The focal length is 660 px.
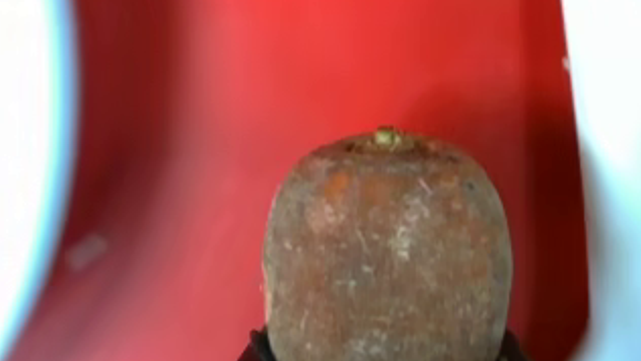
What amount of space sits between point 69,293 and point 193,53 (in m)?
0.052

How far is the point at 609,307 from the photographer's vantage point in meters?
0.113

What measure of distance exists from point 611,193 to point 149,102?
0.084 m

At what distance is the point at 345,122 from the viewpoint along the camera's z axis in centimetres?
12.1

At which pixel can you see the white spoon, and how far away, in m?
[615,132], 0.106 m

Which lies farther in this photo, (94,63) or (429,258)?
(94,63)

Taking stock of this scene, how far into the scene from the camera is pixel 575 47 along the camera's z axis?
106 mm

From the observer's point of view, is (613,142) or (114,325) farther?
(114,325)

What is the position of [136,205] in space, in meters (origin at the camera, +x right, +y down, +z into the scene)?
(-0.034, 0.004, 0.128)

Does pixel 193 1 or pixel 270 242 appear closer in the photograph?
pixel 270 242

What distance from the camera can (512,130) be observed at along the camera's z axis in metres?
0.117

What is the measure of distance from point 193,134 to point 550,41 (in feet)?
0.220

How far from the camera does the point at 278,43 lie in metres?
0.119

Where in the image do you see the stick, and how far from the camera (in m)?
(388, 254), 0.072 m

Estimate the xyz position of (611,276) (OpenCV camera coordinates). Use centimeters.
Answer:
(5.1, 1.7, 11.1)

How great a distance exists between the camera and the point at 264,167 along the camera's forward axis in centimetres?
12.4

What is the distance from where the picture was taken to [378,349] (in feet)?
0.242

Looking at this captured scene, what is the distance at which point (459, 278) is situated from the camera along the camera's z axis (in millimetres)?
74
